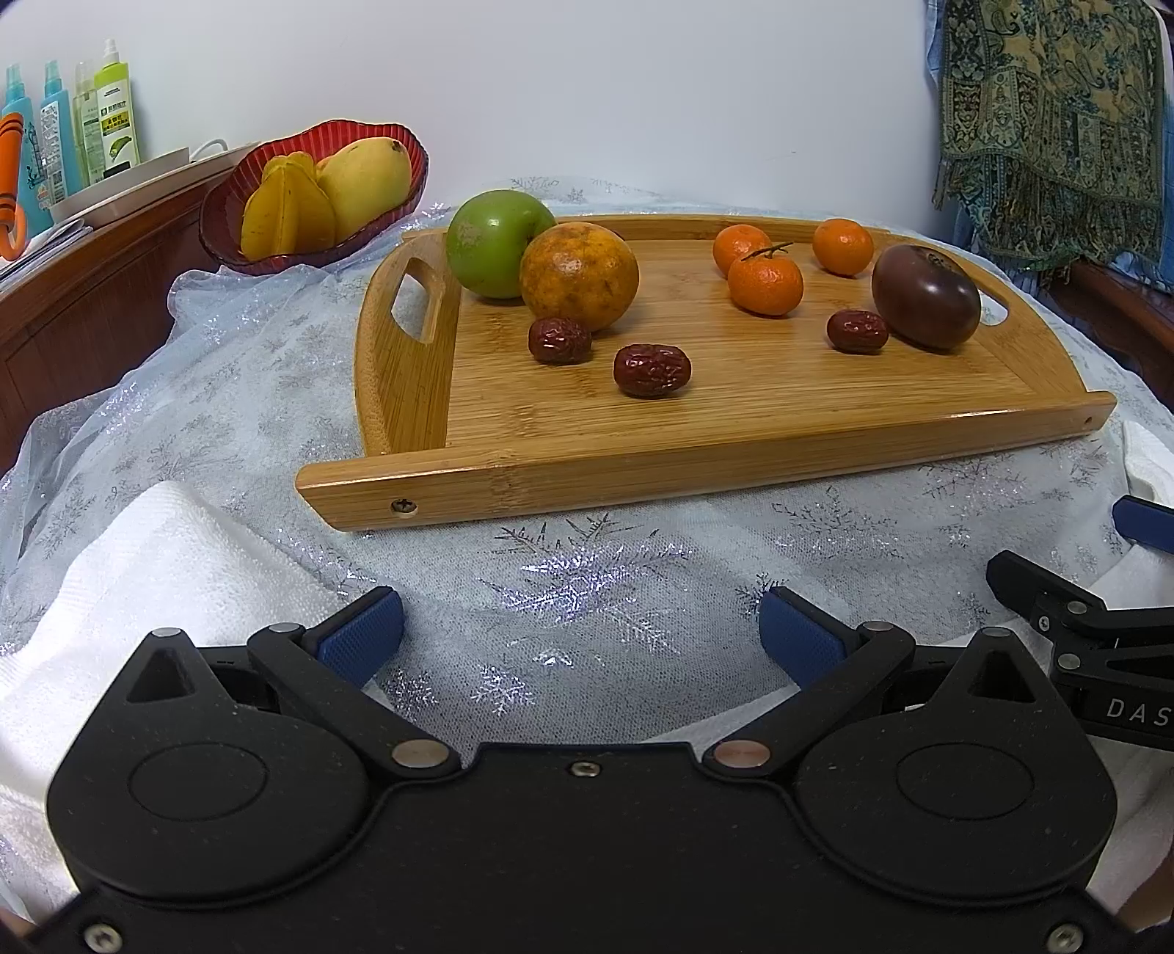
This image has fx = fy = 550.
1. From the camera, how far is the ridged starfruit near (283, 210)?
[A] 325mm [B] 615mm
[A] 325mm
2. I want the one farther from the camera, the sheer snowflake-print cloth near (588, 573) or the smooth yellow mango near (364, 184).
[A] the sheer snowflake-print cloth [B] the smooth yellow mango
[B] the smooth yellow mango
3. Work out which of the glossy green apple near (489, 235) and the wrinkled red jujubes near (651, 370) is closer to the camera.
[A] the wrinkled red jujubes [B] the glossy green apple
[A] the wrinkled red jujubes
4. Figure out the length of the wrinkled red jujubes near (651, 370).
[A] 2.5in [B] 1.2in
[B] 1.2in
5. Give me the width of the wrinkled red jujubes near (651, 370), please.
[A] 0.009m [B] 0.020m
[B] 0.020m
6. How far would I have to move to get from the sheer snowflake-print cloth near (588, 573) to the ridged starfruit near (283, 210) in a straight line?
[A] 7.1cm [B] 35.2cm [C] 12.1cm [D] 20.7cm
[B] 35.2cm
